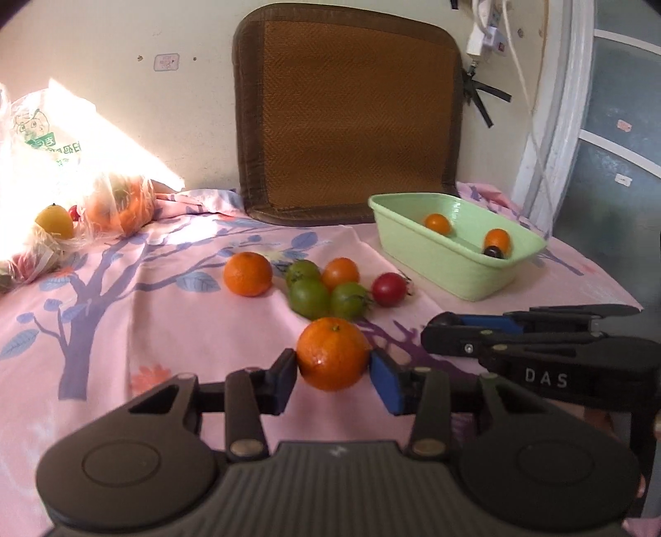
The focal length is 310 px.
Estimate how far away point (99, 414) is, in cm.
11.9
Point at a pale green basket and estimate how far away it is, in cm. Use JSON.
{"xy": [453, 262], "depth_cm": 24.9}
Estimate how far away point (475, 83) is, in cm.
44.6
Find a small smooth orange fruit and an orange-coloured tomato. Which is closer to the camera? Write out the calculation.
Small smooth orange fruit: pixel (248, 271), depth ≈ 22.0 cm
Orange-coloured tomato: pixel (441, 224), depth ≈ 36.9 cm
Compare the depths: 22.0 < 36.9
Closer: small smooth orange fruit
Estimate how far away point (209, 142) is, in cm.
36.2
